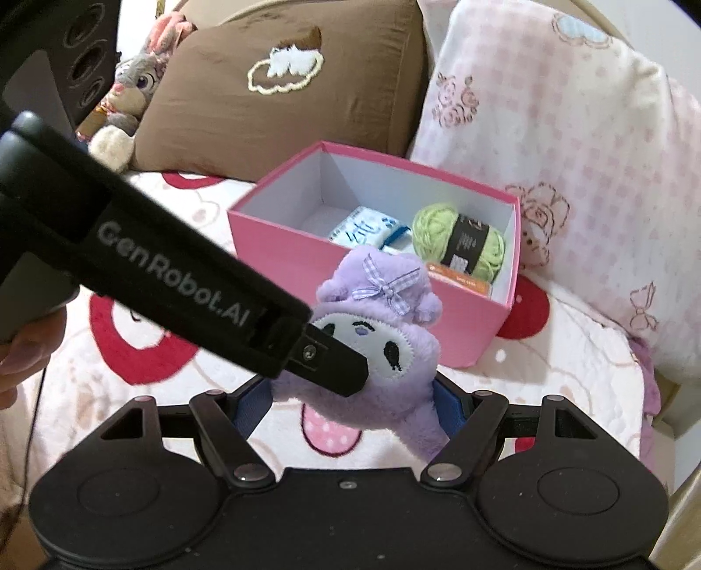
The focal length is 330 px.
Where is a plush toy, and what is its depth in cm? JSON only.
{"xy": [381, 307], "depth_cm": 13.9}
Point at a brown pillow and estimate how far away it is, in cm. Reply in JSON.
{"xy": [262, 88], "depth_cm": 42.9}
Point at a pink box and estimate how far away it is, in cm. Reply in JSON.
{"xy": [280, 245], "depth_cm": 30.1}
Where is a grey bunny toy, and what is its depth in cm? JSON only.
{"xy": [135, 83], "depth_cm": 52.8}
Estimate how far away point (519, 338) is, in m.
0.345
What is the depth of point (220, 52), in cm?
45.7
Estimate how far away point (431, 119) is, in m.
0.377
